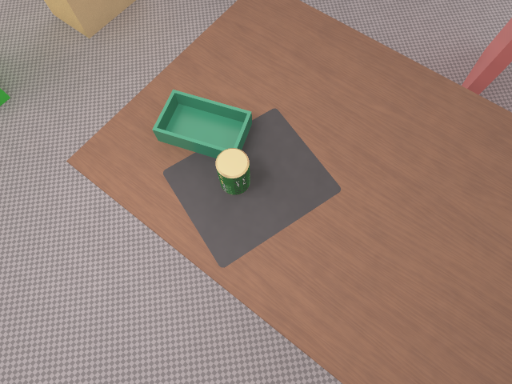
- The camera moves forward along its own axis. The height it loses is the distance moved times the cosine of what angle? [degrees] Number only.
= 21
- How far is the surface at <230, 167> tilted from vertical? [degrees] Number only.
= 90
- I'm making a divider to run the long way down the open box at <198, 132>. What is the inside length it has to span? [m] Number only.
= 0.198
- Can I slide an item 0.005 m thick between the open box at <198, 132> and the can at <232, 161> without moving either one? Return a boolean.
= true
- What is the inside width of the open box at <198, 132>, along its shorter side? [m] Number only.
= 0.110
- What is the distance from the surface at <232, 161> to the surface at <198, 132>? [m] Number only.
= 0.195
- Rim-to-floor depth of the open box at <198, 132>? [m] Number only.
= 0.046
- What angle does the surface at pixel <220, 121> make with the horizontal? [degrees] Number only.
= 1
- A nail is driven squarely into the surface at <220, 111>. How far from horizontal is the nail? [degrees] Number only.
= 1
